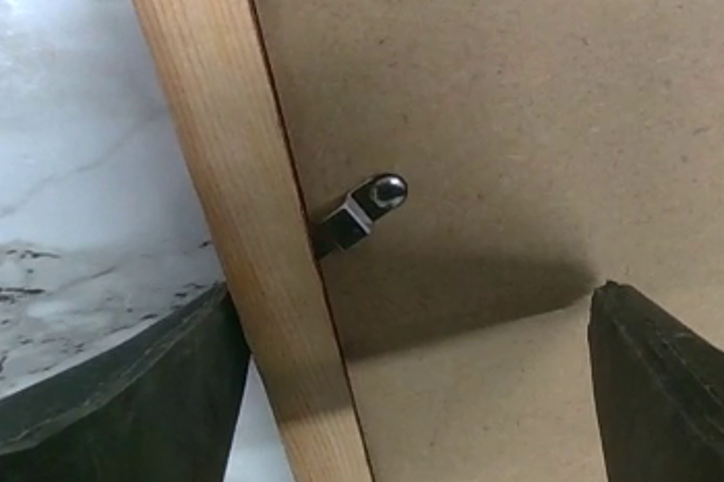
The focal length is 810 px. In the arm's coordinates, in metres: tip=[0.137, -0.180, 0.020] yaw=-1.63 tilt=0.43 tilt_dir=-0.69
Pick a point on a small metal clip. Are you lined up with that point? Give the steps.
Small metal clip: at (383, 193)
Where the gripper would land: (419, 286)
Error right in the picture ≈ -0.006 m
Error up in the picture ≈ 0.021 m
Picture right, in the arm's axes = (cos(yaw), sin(yaw)) = (cos(-1.63), sin(-1.63)) = (-0.059, -0.998)
Picture up, in the arm's axes = (-sin(yaw), cos(yaw)) = (0.998, -0.059)
Move = error right × picture right + error up × picture up = -0.006 × (-0.059, -0.998) + 0.021 × (0.998, -0.059) = (0.021, 0.005) m
Goal = tip + move = (0.137, -0.180) + (0.021, 0.005) = (0.158, -0.175) m
Length of the move = √(0.021² + 0.005²) = 0.022 m
Lined up (within 0.02 m)? 0.022 ≥ 0.02, so no
